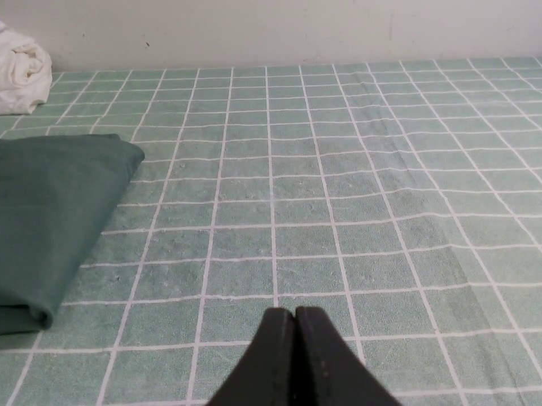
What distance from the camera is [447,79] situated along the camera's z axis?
68.8cm

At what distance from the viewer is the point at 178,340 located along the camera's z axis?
315mm

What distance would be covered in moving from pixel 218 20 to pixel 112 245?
44.5 cm

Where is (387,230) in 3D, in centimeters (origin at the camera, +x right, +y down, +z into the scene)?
(9.2, 2.2, 40.3)

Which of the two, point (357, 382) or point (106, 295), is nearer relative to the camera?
point (357, 382)

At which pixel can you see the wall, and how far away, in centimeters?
(301, 28), 73.7 centimeters

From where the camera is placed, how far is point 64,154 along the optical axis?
0.432 metres

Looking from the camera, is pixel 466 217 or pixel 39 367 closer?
pixel 39 367

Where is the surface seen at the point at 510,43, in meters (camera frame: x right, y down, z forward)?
(0.346, -0.231, 0.744)

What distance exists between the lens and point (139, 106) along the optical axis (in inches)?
25.57

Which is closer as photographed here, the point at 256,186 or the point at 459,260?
the point at 459,260

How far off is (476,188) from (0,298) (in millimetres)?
383

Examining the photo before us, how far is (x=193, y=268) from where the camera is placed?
14.68 inches

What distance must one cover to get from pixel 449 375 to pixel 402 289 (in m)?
0.072

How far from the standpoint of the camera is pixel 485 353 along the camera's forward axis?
301 mm

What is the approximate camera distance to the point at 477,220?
1.369 feet

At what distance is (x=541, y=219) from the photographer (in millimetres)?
414

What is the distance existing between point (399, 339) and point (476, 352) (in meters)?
0.045
